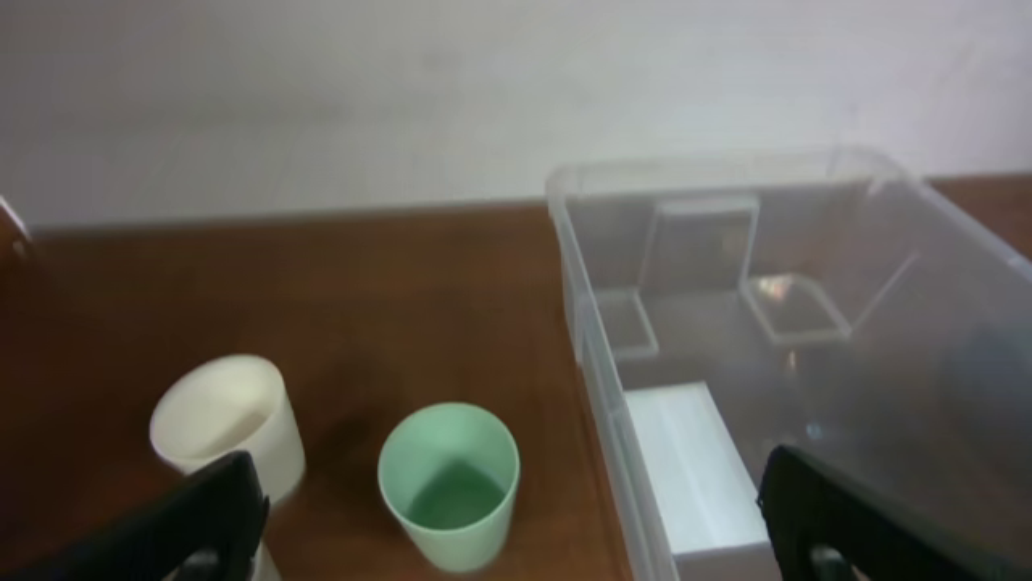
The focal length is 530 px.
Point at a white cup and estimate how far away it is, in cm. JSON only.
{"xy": [223, 412], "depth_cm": 35.8}
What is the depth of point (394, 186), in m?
0.61
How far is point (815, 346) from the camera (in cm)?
44.2
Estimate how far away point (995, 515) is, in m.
0.34
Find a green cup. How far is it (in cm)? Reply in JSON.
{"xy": [449, 454], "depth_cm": 33.6}
